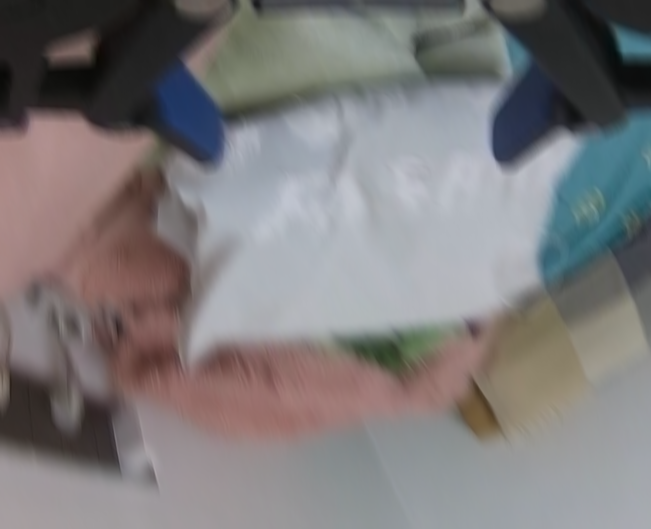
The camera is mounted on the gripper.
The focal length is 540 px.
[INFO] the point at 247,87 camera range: 24.3 centimetres
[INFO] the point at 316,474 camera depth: 95.5 centimetres
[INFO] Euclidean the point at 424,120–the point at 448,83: 3.2 centimetres
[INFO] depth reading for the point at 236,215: 24.2 centimetres
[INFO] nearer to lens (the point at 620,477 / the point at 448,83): the point at 448,83
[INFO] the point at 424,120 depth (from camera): 26.5 centimetres
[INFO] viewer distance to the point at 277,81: 24.6 centimetres
